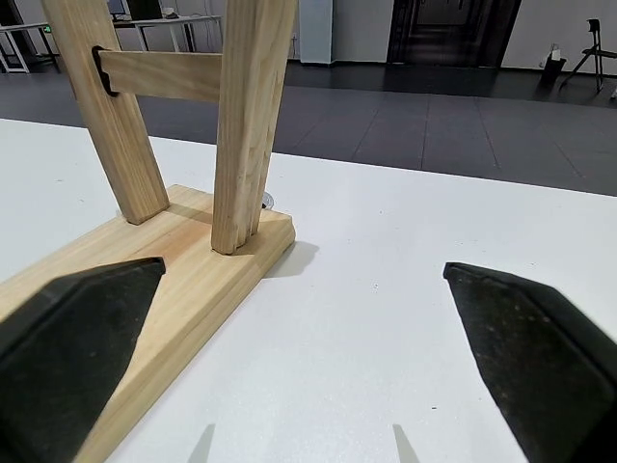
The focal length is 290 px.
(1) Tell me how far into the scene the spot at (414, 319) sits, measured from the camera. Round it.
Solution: 8 in
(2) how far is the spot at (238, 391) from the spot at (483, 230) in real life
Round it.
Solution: 10 in
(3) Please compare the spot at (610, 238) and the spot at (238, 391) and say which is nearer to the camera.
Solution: The spot at (238, 391)
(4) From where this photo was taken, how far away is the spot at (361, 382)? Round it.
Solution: 7 in
